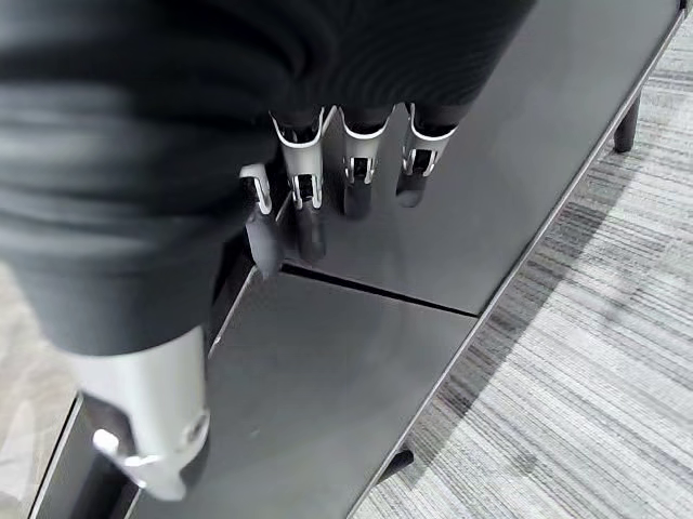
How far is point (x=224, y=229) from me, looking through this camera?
About 0.067 meters from the camera.
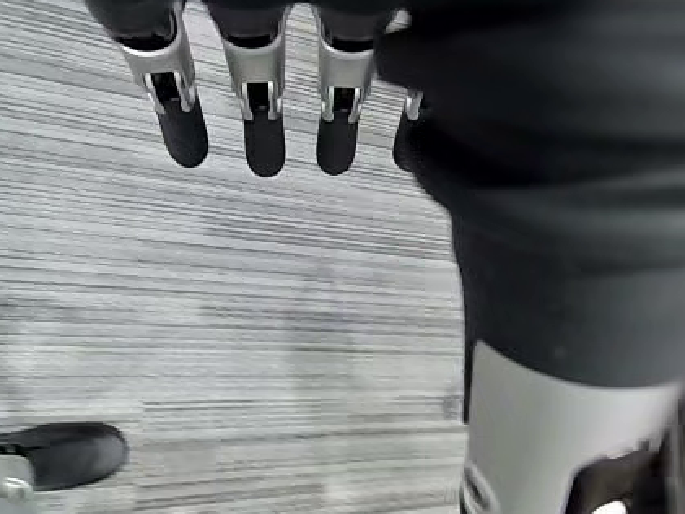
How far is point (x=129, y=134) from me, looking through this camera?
About 0.615 meters from the camera.
